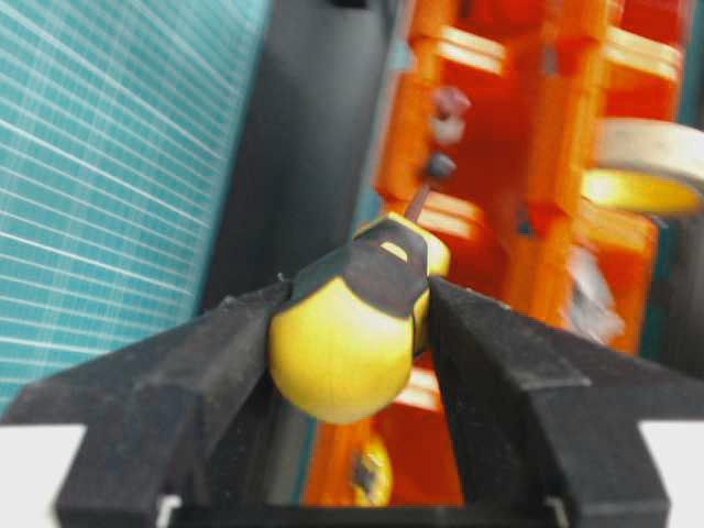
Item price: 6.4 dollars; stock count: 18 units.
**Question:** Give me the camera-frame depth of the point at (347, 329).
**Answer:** That's 120mm.

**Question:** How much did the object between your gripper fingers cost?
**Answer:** I can't tell its cost from the photo.

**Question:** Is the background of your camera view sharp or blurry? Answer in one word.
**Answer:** Blurry

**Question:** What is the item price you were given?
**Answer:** The item price is 6.4 dollars.

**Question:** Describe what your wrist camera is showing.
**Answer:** Two dark gripper fingers hold a yellow and black object above orange-red bins with small items in them, beside a teal surface with a white grid.

